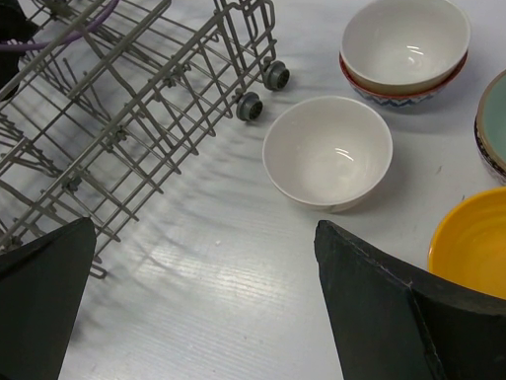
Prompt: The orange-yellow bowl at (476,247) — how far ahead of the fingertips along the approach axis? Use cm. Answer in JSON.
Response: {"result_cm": 7}

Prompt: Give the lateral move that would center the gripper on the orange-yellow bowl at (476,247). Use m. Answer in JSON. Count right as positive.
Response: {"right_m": 0.20}

